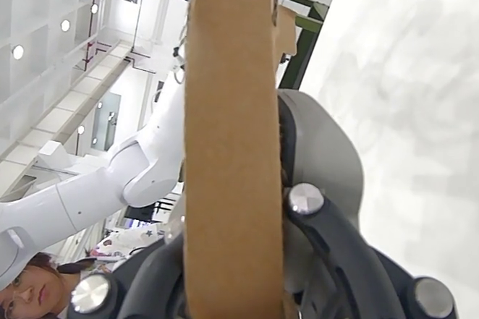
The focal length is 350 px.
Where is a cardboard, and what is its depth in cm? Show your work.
Location: (236, 27)
Endpoints: (185, 116), (277, 116)
Size in pixels = 277 - 185 = 92 px
Real size: about 2.1 cm
Depth = focal length * real size / size in pixels = 350 * 2.1 / 92 = 8.0 cm
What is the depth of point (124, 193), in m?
0.569
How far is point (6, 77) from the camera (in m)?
5.068
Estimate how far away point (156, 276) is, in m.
0.071
